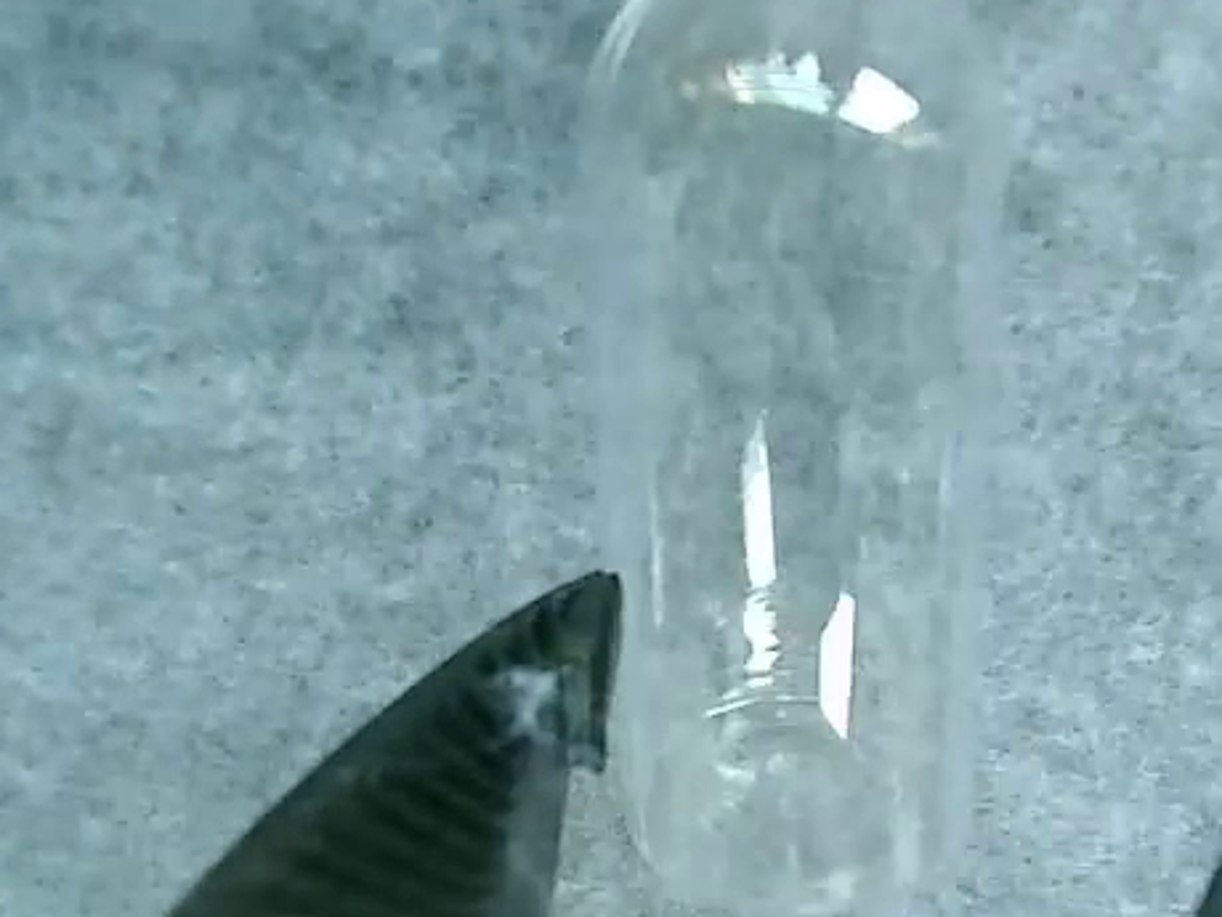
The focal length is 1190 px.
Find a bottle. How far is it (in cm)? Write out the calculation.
Location: (774, 168)
Endpoints: (590, 340), (961, 326)
Apparent size = √((961 - 590)² + (340 - 326)²) = 371 px
Physical size ≈ 4.6 cm
Distance = focal length · physical size / apparent size = 1190 · 4.6 / 371 = 14.8 cm
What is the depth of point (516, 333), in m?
0.14
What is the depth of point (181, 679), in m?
0.15
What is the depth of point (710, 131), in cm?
13.8
